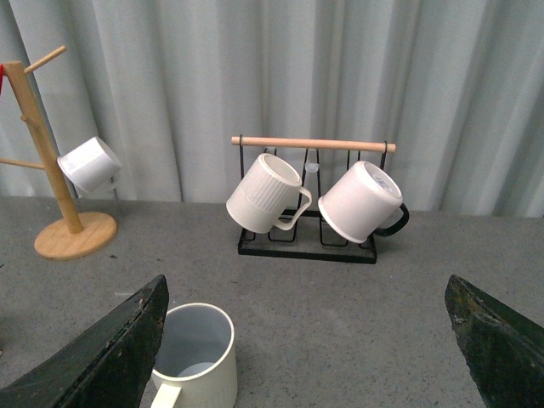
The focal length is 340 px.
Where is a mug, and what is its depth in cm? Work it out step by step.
Position in the image: (270, 184)
Endpoints: (247, 229), (293, 168)
Apparent size = sqrt((293 - 247)^2 + (229 - 168)^2) = 76 px
Actual size: about 11.5 cm
Depth = focal length * actual size / apparent size = 340 * 11.5 / 76 = 51.4 cm
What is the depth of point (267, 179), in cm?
47.2
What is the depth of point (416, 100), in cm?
60.9
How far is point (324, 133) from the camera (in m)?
0.64
